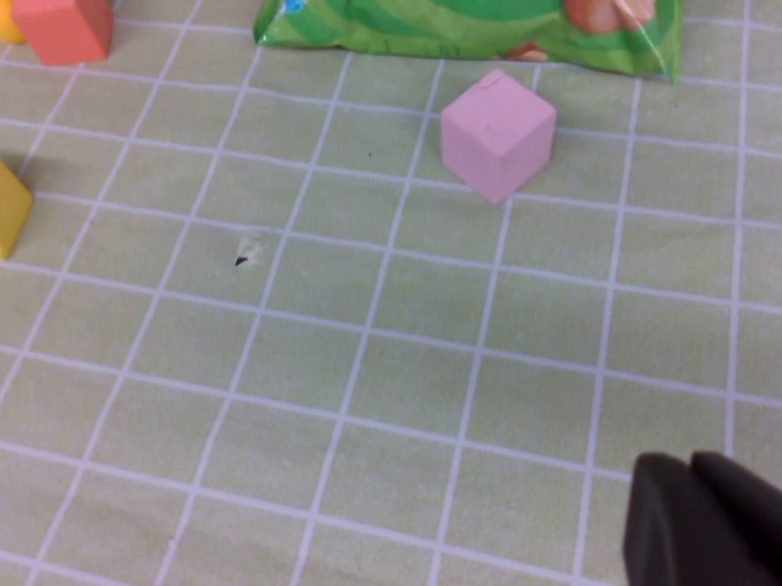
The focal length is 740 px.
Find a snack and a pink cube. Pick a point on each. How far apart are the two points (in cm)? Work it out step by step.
Snack: pixel (612, 36), depth ≈ 33.6 cm
Pink cube: pixel (497, 125), depth ≈ 31.7 cm
Gap across the image ≈ 7.0 cm
Depth gap = 33.6 - 31.7 = 1.9 cm
Total distance = sqrt(gap across the image^2 + depth gap^2) = sqrt(7.0^2 + 1.9^2) = 7.3 cm
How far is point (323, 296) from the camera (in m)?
0.327
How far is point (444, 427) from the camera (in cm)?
29.5
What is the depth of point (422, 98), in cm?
37.5
